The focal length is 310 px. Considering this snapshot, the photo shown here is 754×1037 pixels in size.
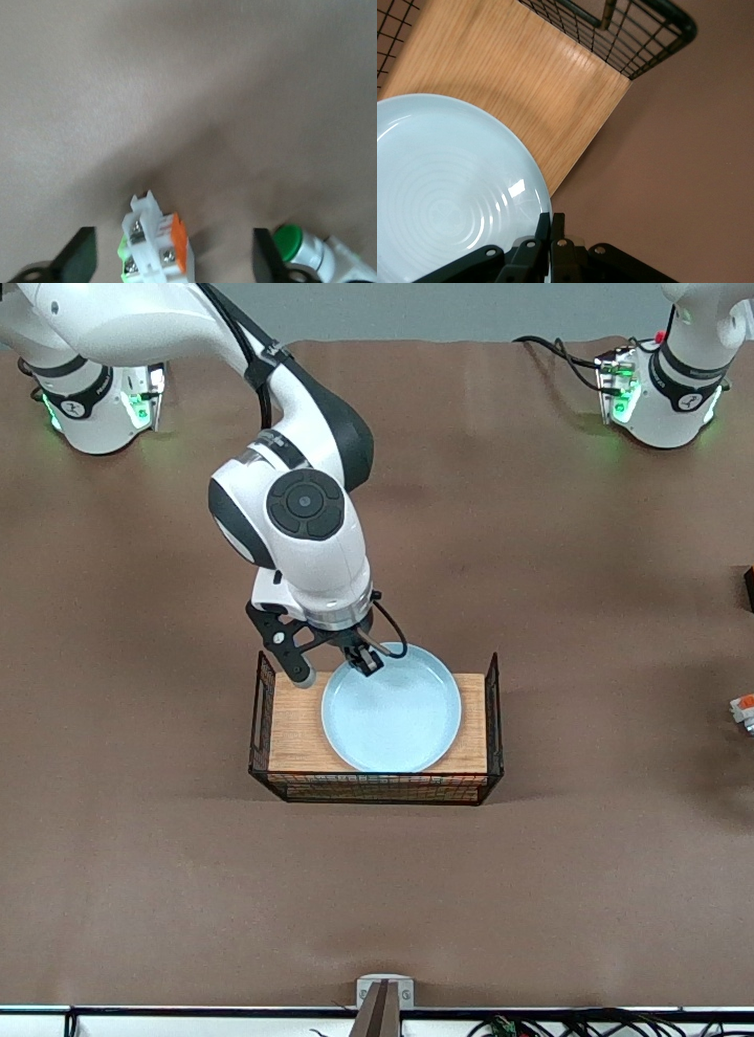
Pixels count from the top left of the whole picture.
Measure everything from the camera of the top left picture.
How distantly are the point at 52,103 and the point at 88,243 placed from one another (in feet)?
0.246

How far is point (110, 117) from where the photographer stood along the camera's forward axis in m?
0.167

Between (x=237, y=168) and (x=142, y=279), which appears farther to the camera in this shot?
(x=237, y=168)

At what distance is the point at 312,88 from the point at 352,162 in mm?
49

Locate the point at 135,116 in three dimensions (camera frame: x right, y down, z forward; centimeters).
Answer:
(-2.9, -1.3, 16.7)

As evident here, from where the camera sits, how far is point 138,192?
0.178m

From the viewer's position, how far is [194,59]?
6.28 inches

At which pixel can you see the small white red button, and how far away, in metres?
[156, 258], 0.149 metres

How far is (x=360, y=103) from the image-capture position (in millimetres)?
164

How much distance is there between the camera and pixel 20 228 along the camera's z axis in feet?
0.603

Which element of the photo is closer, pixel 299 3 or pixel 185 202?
pixel 299 3

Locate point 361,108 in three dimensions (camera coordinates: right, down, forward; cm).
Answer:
(9.3, -1.8, 16.4)

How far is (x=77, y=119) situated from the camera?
0.168 meters

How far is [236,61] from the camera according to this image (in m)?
0.159

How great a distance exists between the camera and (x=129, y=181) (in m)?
0.176

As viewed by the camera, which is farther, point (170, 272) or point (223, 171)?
point (223, 171)

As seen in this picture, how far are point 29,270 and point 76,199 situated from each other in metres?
0.069

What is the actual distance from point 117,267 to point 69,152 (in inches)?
2.96
